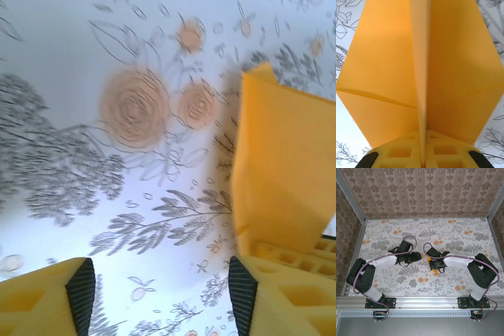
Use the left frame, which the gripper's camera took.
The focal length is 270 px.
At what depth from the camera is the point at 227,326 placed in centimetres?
21.4

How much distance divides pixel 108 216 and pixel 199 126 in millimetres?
76

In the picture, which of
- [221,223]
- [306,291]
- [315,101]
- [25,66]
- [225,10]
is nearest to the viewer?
[306,291]

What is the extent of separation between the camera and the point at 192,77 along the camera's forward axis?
15.8 centimetres

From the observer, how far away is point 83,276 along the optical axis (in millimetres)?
85

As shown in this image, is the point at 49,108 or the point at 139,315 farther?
the point at 139,315

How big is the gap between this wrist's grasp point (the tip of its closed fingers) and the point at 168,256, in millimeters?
76

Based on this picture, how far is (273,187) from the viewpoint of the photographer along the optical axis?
0.17m

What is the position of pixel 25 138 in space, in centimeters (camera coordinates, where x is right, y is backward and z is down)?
(-5.9, -11.1, -1.2)

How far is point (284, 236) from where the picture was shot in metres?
0.18

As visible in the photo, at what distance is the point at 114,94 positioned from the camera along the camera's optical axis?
0.13 metres

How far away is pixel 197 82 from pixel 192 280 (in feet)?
0.42

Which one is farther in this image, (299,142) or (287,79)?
(287,79)

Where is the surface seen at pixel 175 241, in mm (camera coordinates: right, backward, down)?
(4, -169, 45)

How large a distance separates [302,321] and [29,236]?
0.11m

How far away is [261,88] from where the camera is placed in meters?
0.16

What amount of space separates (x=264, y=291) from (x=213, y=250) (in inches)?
4.94

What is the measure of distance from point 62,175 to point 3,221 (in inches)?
1.20

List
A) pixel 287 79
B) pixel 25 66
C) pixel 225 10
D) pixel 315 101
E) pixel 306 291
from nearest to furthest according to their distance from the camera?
pixel 306 291 → pixel 25 66 → pixel 315 101 → pixel 225 10 → pixel 287 79

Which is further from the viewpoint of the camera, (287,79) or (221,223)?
(287,79)

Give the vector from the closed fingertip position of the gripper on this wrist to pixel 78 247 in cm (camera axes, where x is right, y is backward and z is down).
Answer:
(-4.2, -3.8, 0.5)

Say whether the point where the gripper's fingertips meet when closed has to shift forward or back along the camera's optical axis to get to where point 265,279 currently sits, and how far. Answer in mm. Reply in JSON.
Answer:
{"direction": "back", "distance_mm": 22}

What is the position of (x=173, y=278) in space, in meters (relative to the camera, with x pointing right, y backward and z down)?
(0.004, -0.172, 0.070)

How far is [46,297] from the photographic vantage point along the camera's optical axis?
2.52 inches

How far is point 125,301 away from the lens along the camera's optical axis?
0.501ft

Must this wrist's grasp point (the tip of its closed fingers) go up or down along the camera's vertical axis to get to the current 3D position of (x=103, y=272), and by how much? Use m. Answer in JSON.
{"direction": "down", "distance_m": 0.021}

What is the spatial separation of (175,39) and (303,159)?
9.7 centimetres
